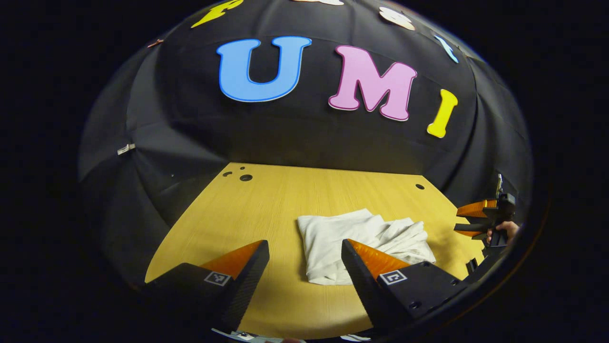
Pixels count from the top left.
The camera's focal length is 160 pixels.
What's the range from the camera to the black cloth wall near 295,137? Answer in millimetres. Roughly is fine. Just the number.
615
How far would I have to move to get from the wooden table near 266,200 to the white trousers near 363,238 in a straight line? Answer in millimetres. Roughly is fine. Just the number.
344
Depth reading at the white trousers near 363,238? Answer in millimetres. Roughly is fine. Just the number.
340
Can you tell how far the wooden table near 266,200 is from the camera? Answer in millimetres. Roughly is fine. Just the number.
513
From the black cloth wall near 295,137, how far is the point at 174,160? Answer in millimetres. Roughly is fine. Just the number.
657
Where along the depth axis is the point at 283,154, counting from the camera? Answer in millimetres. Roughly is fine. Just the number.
683
